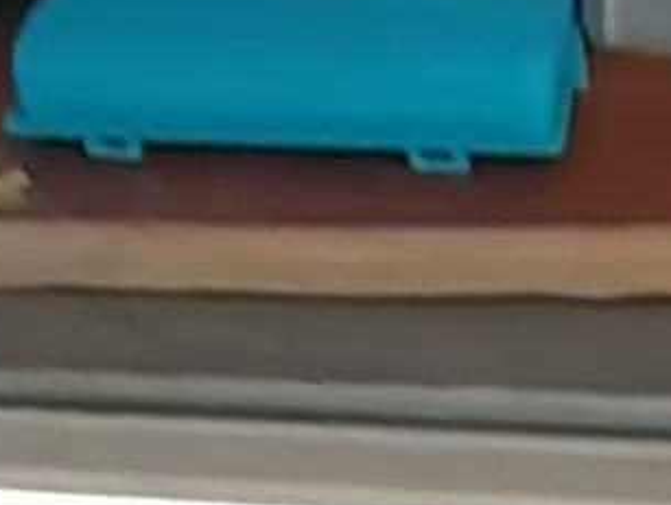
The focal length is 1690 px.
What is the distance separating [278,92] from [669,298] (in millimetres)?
72

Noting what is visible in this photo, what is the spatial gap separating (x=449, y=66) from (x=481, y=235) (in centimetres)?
2.9

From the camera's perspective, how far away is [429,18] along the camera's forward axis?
0.274 meters

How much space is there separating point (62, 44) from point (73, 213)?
0.101 ft

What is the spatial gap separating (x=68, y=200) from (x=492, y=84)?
0.234 feet

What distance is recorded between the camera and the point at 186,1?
11.16 inches

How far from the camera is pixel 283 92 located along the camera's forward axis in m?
0.280

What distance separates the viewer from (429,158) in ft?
0.903

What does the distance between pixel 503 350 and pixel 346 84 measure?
0.051m

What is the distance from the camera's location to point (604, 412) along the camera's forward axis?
0.248m

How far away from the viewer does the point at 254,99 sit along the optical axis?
281 mm

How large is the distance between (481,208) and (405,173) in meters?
0.015

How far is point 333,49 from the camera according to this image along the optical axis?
0.913 feet

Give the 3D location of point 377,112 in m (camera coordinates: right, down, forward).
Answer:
(0.007, -0.023, 0.278)

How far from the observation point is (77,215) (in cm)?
27.5

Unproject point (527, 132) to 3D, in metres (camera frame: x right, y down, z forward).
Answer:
(0.031, -0.019, 0.272)

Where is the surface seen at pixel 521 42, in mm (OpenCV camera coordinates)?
(30, -34, 271)

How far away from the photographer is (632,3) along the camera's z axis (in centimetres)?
29.8
